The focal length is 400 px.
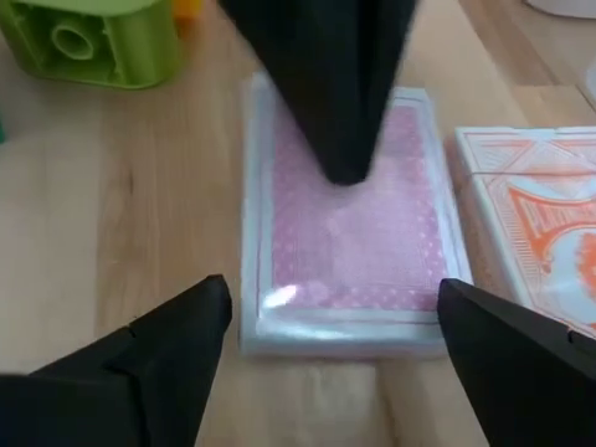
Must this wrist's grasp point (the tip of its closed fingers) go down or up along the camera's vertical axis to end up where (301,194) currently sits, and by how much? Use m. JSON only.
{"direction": "up", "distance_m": 0.027}

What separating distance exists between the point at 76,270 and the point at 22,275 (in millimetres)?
14

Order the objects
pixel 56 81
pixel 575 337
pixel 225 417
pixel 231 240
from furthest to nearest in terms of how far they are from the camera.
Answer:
1. pixel 56 81
2. pixel 231 240
3. pixel 225 417
4. pixel 575 337

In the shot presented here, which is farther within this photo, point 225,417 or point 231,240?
point 231,240

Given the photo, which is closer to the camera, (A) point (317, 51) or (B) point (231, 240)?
(A) point (317, 51)

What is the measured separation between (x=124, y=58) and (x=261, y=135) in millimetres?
62

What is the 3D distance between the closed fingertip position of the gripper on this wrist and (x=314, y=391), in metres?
0.028

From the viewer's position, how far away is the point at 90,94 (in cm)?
14.9

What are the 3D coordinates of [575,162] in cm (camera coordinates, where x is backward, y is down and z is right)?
(-14.0, -2.1, 9.7)

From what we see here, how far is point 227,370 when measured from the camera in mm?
111

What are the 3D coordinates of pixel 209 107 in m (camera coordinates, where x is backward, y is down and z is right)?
(-0.154, -0.044, -0.034)

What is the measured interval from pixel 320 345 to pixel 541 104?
0.510ft

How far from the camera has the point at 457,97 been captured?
0.576 ft

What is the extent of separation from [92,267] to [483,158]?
12.9 centimetres

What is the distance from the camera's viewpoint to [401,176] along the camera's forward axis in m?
0.124

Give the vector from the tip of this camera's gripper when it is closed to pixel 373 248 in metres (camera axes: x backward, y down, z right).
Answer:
(-0.001, -0.012, 0.010)

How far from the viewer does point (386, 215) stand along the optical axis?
11.6cm

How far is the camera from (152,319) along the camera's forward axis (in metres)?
0.078

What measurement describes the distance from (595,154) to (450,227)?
0.072 meters

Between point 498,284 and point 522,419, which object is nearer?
point 522,419

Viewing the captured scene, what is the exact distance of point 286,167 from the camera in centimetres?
11.9

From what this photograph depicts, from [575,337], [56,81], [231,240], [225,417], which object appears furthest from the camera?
[56,81]

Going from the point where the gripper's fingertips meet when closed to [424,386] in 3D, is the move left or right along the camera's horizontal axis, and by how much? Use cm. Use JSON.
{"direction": "right", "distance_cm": 2.6}

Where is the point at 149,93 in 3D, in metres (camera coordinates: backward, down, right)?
(-0.153, -0.049, -0.056)

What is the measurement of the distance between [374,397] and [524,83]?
15.8 centimetres

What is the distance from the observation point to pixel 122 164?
13.7 cm

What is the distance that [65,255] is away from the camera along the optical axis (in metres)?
0.120
